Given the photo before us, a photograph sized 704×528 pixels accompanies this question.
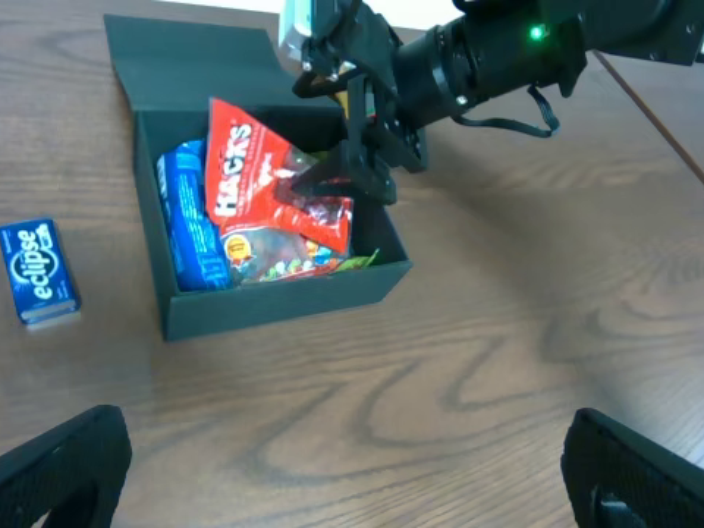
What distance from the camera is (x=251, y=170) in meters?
0.426

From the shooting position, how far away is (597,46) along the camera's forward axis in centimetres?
25.3

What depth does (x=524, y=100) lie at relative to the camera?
79.6 centimetres

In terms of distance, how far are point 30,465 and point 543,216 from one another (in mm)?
663

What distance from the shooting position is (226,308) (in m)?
0.363

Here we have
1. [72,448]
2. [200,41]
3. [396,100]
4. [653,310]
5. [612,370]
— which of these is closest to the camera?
[72,448]

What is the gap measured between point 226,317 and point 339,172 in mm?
149

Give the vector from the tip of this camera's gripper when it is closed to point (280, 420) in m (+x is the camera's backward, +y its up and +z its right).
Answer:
(-0.287, -0.092, -0.055)

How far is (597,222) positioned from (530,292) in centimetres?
21.2

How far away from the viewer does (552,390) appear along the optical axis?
1.635 ft

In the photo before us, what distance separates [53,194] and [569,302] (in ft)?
1.845

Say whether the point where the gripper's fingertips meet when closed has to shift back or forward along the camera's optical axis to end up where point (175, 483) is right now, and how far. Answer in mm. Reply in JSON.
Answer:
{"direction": "forward", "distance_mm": 238}

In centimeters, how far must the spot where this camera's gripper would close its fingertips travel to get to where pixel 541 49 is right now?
26.8

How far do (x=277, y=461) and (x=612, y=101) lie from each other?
0.913 m

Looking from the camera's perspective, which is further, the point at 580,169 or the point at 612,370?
the point at 580,169

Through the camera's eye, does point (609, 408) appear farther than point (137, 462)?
Yes

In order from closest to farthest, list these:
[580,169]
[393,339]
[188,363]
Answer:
[188,363], [393,339], [580,169]

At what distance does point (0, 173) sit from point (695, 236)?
93.0 centimetres

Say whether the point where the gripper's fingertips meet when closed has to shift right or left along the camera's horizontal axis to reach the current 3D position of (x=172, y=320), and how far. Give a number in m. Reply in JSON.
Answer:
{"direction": "left", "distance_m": 0.130}

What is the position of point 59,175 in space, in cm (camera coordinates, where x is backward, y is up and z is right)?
(-42.3, 8.1, -26.6)

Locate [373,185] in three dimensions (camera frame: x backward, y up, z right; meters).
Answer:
(-0.330, 0.054, 0.014)

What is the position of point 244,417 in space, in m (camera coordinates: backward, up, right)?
(-0.373, -0.121, -0.085)

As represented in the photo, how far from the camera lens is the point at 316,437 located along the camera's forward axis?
38.5 cm

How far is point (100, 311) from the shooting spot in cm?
37.5

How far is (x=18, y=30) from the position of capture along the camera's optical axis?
49.4 centimetres

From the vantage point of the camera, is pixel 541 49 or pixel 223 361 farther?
pixel 223 361

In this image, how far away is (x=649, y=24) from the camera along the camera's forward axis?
23.1 cm
